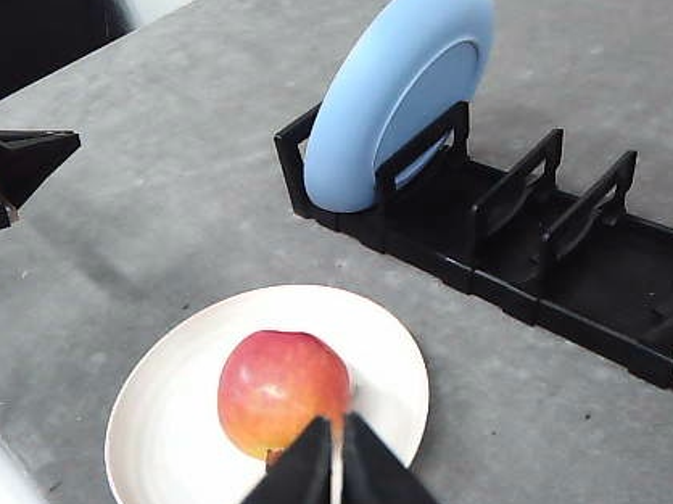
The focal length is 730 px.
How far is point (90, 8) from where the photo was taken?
5.726ft

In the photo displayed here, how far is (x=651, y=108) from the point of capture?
642 millimetres

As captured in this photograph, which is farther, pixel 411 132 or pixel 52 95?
pixel 52 95

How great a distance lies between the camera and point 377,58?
1.463 ft

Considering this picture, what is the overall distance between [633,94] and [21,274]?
0.561 meters

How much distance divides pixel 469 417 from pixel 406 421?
0.131 feet

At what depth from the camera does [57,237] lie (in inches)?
25.63

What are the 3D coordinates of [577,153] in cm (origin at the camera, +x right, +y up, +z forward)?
(20.2, 8.3, 61.6)

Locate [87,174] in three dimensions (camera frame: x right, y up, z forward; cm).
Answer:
(-24.6, 7.6, 72.2)

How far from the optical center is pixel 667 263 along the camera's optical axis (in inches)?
19.69

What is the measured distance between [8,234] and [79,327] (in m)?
0.167

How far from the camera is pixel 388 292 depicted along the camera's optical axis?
21.01 inches

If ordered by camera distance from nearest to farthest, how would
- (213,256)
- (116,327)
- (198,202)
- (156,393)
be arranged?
(156,393), (116,327), (213,256), (198,202)

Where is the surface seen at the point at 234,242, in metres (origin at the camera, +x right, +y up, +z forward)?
(-0.085, 0.008, 0.607)

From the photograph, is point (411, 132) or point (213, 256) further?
point (213, 256)

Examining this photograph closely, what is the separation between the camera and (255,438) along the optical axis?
1.317 feet

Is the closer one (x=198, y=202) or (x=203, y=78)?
(x=198, y=202)

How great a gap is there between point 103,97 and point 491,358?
57.1cm

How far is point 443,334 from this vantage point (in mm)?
496

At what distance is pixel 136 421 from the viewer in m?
0.461

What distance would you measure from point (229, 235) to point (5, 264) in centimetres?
20.0

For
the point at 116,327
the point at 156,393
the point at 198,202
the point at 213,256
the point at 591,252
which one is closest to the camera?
the point at 156,393

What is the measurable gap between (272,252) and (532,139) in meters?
0.249
